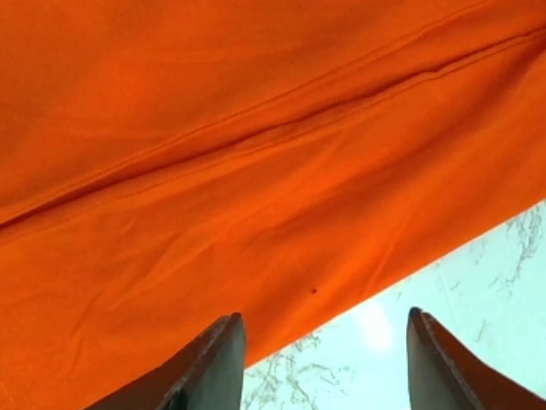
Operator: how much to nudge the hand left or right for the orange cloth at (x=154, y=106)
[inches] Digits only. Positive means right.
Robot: -3.0
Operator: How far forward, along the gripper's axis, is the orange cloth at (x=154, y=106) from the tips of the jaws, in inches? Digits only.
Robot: 5.6
